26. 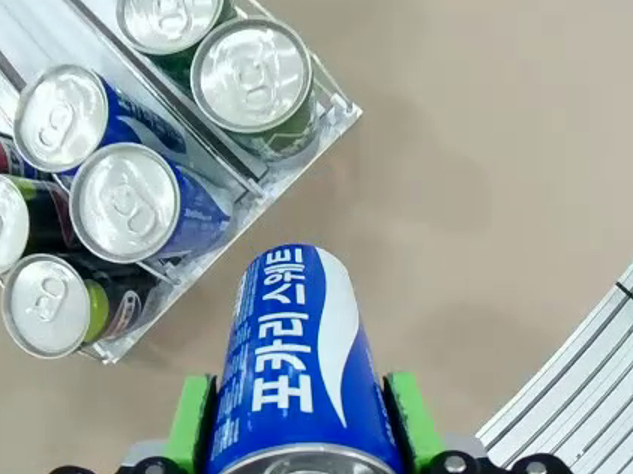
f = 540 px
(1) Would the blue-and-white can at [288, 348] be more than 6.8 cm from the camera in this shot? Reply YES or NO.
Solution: YES.
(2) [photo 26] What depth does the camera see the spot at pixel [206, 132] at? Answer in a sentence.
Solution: The spot at pixel [206, 132] has a depth from the camera of 35.9 cm.
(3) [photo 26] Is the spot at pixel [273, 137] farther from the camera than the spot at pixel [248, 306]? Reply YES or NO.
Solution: YES.
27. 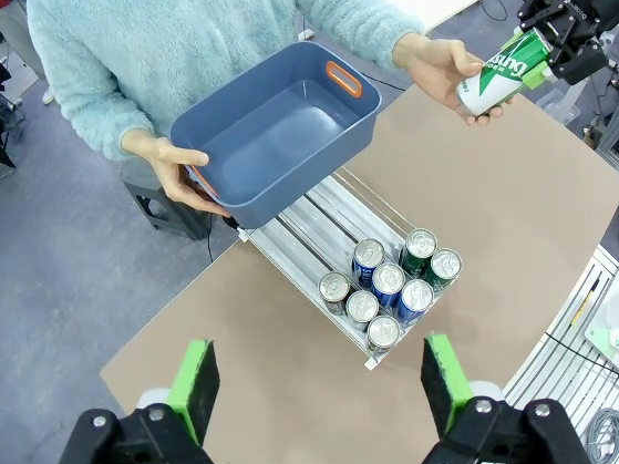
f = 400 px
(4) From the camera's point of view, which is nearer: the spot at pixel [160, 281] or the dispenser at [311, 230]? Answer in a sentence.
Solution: Of the two, the spot at pixel [160, 281] and the dispenser at [311, 230], the one nearest the camera is the dispenser at [311, 230].
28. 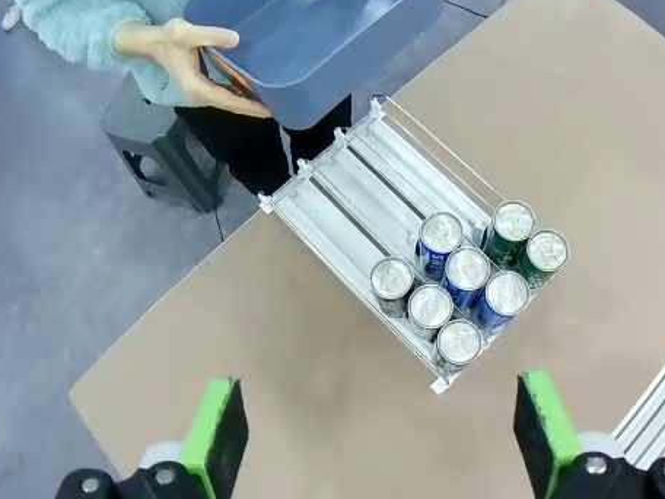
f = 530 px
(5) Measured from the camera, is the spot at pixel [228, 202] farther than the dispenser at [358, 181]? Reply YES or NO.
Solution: YES.
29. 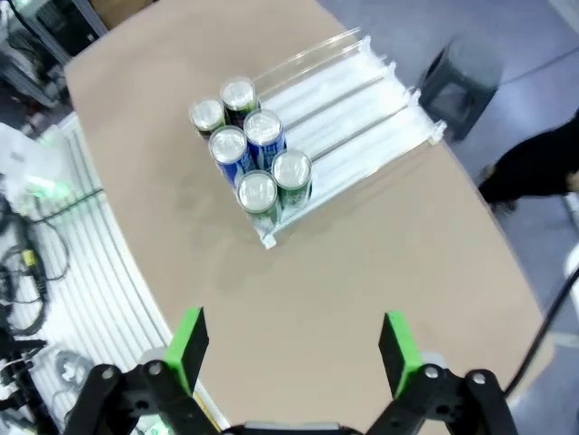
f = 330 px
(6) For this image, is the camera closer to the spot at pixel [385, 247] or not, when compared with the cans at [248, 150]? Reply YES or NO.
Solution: NO.
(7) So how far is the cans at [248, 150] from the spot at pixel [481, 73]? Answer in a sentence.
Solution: The spot at pixel [481, 73] lies at a distance from the cans at [248, 150] of about 119.1 cm.
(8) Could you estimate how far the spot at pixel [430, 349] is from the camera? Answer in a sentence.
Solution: The spot at pixel [430, 349] sits 49.2 cm from the camera.
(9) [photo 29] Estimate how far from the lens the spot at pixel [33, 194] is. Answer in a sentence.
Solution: The spot at pixel [33, 194] appears at a camera distance of 66.4 cm.
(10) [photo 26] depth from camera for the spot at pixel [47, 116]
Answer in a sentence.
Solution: The range from the camera to the spot at pixel [47, 116] is 22.4 cm.
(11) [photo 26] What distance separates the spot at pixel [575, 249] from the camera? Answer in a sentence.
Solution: Looking through the camera, the spot at pixel [575, 249] is about 35.9 cm away.
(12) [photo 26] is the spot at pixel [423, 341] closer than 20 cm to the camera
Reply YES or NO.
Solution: NO.
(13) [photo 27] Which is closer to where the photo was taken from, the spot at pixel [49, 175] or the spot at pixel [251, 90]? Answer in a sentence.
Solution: The spot at pixel [49, 175] and the spot at pixel [251, 90] differ in depth, and the closer of them is the spot at pixel [251, 90].
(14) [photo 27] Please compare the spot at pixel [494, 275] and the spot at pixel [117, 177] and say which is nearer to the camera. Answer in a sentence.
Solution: The nearer to the camera, of the spot at pixel [494, 275] and the spot at pixel [117, 177], is the spot at pixel [494, 275].
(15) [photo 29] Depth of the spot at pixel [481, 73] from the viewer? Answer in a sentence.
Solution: The z-distance from the camera to the spot at pixel [481, 73] is 110.9 cm.
